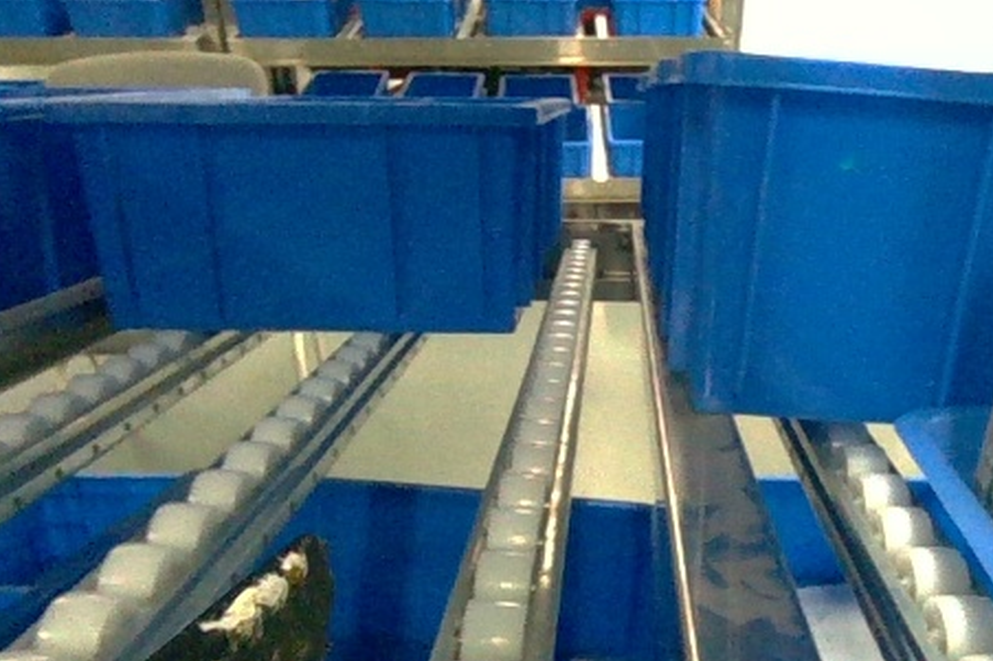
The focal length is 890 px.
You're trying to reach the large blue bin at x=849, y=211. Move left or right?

right

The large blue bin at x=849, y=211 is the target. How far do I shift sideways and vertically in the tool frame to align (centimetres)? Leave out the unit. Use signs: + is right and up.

9.3, -7.5

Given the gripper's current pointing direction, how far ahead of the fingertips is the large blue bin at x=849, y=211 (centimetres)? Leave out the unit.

30.5

